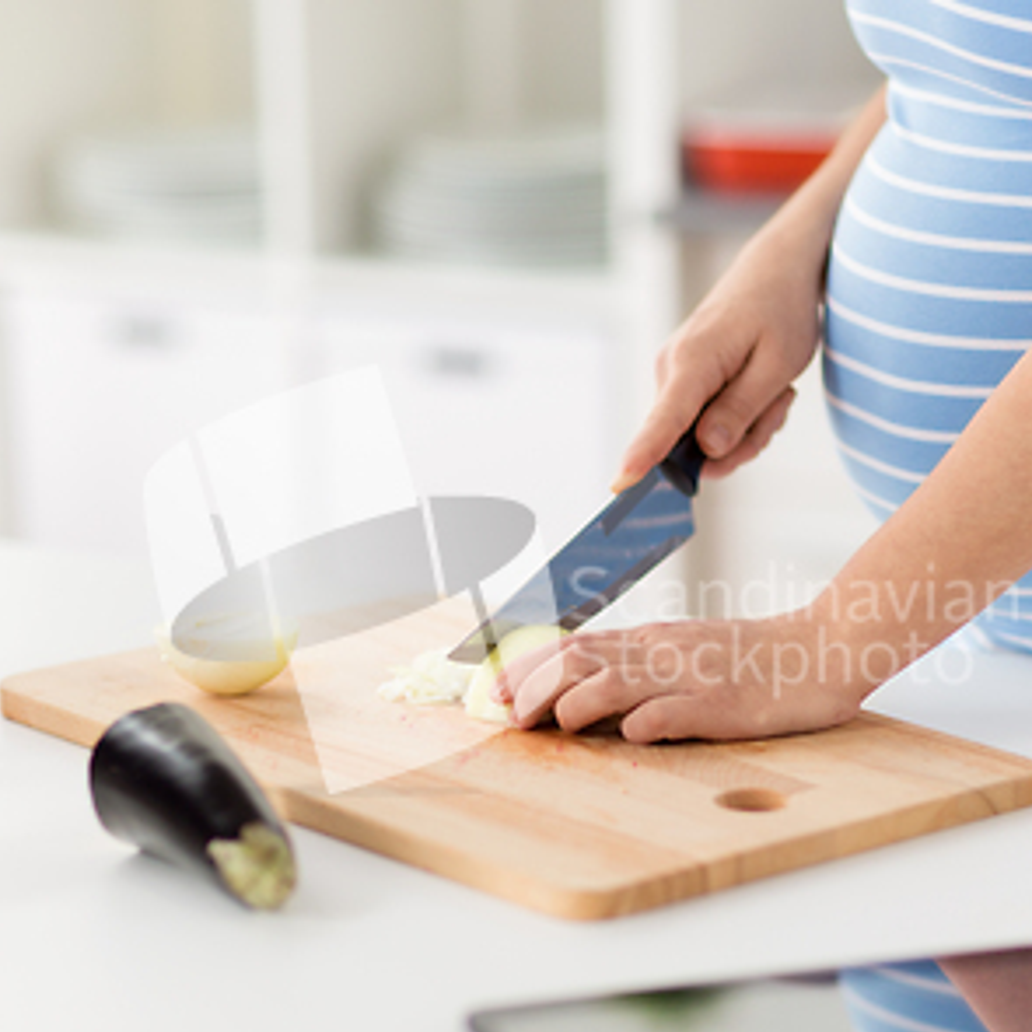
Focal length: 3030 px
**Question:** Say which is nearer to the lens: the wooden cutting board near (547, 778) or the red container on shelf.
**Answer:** the wooden cutting board

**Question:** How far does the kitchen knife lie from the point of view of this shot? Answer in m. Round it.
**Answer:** 1.5 meters

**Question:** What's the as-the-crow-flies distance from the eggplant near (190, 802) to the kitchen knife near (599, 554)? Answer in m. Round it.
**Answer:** 0.3 meters

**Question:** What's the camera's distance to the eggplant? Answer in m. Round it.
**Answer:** 1.2 meters

